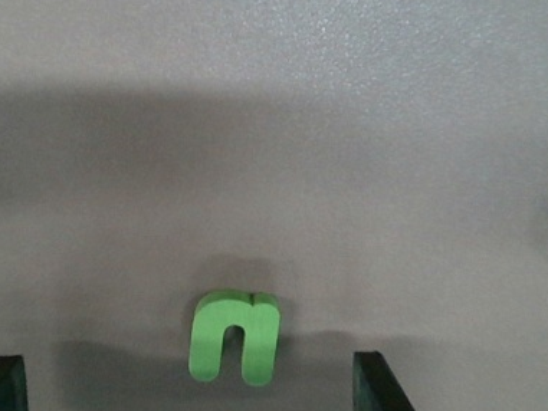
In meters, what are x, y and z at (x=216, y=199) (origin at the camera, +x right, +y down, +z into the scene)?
(-0.016, -0.002, 0.149)

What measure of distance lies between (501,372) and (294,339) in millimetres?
61

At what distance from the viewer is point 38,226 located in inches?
5.74

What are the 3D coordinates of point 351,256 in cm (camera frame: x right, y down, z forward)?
(2.1, 1.4, 15.7)

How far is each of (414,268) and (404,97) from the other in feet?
0.15

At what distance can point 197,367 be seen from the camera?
151 millimetres

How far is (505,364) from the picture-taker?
16.8cm

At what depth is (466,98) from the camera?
150mm

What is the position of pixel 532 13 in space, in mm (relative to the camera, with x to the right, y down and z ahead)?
(68, -50, 147)

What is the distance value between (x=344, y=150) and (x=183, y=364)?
0.245 feet

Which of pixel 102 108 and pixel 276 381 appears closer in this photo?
pixel 102 108

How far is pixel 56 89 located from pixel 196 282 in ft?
0.21

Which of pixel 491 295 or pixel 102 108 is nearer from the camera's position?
pixel 102 108

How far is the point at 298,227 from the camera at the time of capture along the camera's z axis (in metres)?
0.15

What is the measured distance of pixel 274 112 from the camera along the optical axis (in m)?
0.15

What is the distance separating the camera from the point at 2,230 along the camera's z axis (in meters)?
0.14

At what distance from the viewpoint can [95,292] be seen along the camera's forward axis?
0.15 m

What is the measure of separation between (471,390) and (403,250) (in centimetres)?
4.7

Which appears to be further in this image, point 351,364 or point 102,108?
point 351,364

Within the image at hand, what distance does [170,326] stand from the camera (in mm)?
156

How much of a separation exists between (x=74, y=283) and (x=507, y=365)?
0.12 metres
